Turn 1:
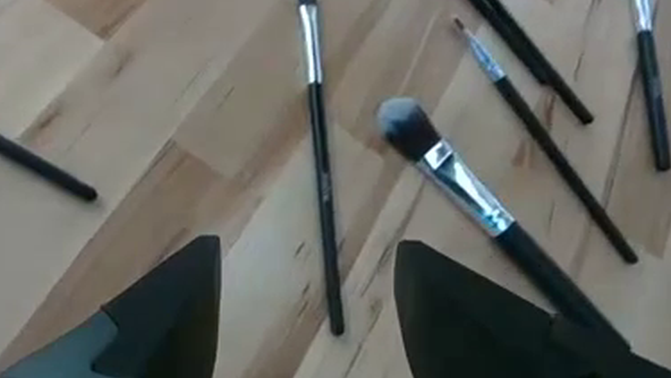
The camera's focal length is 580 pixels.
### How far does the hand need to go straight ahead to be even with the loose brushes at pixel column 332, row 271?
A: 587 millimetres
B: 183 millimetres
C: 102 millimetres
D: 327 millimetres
C

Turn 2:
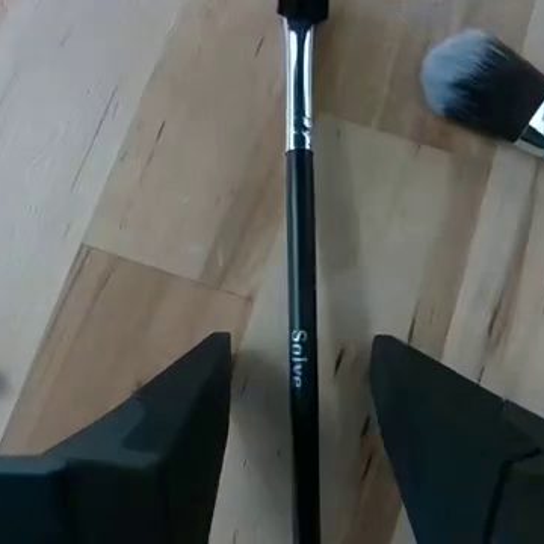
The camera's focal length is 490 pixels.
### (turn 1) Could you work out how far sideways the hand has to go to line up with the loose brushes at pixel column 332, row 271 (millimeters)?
right by 15 millimetres

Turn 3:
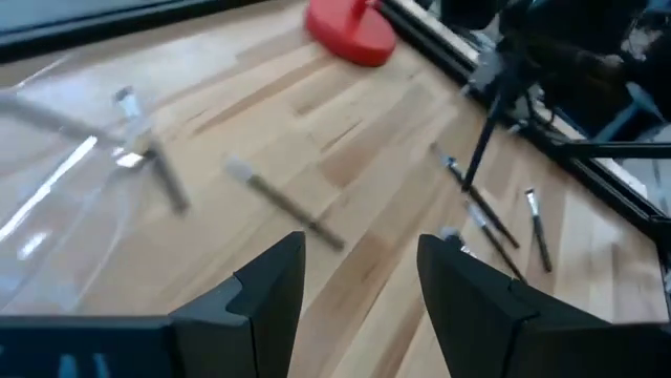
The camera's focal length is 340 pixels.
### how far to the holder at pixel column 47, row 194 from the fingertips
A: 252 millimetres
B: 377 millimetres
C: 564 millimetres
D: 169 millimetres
A

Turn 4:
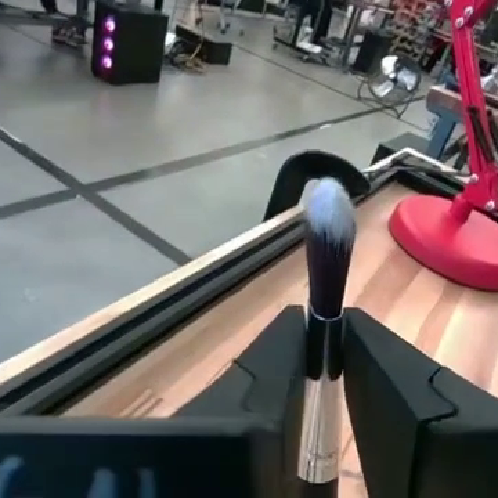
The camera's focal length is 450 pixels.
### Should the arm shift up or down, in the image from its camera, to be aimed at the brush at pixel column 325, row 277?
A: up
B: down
A

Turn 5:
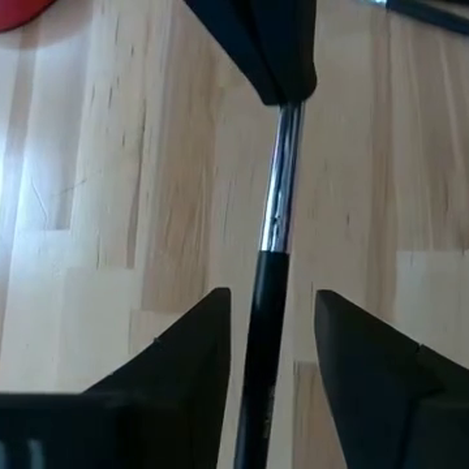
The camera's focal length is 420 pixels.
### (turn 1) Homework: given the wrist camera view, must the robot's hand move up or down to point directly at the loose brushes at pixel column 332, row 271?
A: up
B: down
B

